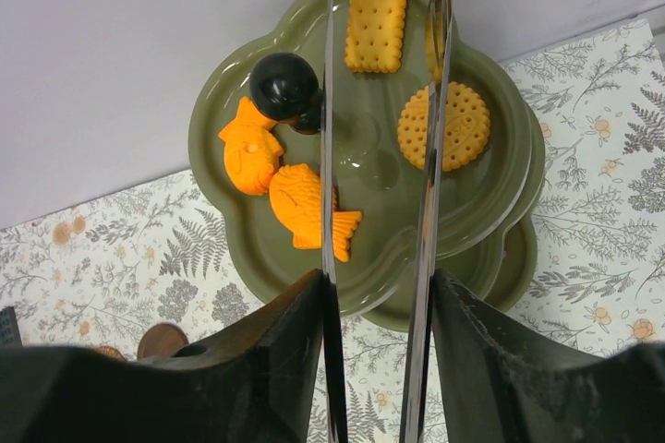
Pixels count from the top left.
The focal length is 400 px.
need to line the fingers up with the yellow cookie at pixel (x=466, y=122), which way, left or right?
Should be right.
How far does the hand need to go straight ahead to be even with the yellow cookie at pixel (x=466, y=122) (m)? Round it.
0.09 m forward.
